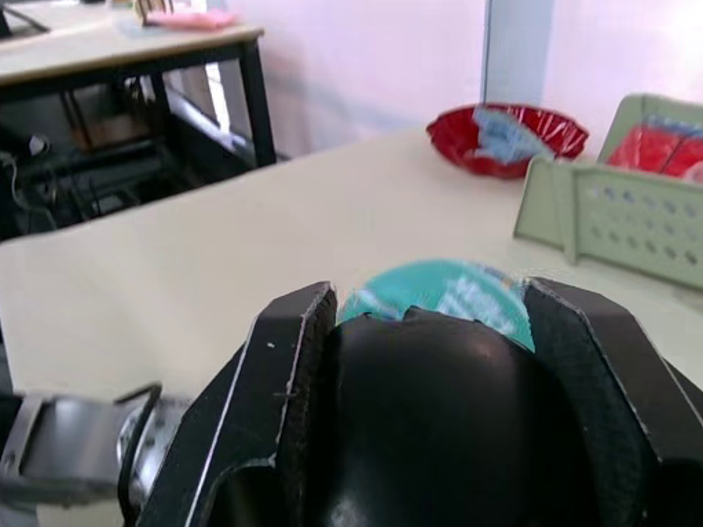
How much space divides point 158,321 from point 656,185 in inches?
20.13

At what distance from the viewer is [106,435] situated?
325 mm

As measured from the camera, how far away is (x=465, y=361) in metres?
0.074

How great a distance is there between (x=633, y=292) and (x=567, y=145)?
1.024ft

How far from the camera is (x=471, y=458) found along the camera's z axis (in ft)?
0.215

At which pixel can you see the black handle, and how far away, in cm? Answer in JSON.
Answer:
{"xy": [427, 475], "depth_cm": 6.5}

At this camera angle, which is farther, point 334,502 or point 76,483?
point 76,483

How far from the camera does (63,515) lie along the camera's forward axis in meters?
0.386

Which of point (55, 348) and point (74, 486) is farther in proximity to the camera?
point (55, 348)

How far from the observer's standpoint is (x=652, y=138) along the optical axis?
25.89 inches

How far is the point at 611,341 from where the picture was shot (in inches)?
2.56

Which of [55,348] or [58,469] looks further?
[55,348]

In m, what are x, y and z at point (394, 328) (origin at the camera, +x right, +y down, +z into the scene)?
(0.007, 0.010, 0.081)

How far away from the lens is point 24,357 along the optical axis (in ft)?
1.739

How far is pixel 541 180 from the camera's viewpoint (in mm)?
564

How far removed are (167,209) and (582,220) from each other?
55.2 centimetres

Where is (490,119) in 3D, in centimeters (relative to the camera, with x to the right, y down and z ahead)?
(22.7, -23.5, 85.3)
